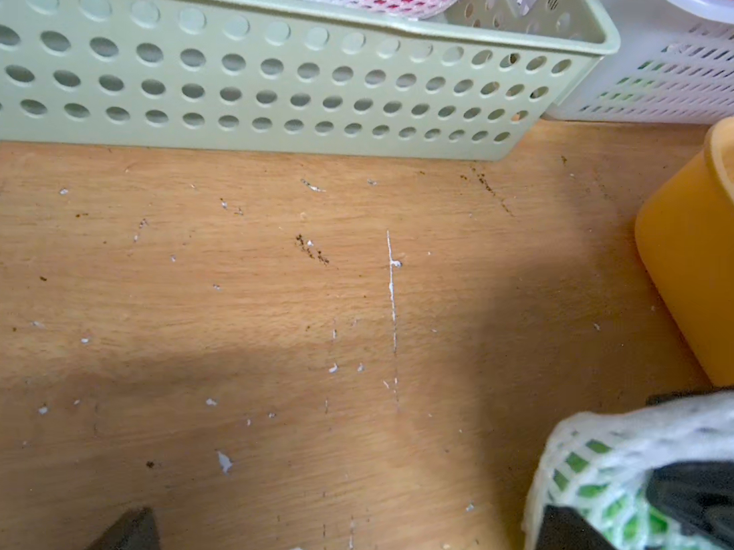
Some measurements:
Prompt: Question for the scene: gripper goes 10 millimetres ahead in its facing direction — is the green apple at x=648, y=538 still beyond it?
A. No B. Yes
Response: B.

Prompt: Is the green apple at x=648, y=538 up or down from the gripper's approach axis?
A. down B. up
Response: A.

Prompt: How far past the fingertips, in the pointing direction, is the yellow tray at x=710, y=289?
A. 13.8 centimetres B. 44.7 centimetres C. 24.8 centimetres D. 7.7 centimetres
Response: A.

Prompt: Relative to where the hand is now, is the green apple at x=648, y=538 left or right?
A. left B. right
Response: B.

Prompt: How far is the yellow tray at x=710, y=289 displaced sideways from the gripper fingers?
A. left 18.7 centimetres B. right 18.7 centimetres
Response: B.

